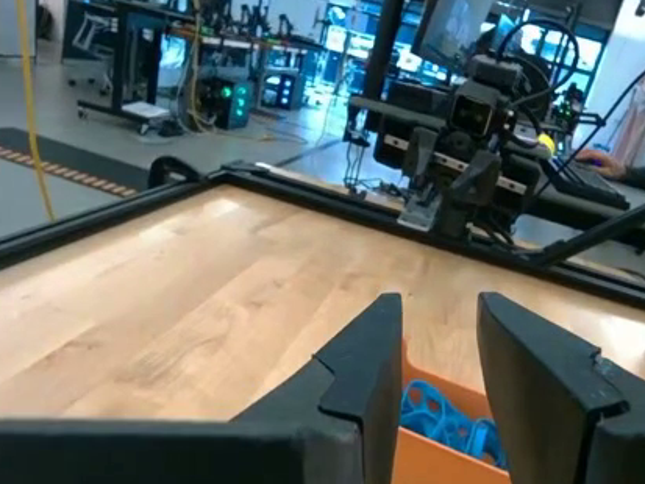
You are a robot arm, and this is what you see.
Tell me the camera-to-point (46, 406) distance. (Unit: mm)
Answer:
336
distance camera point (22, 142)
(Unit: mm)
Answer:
3417
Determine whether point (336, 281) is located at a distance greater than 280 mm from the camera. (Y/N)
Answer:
Y
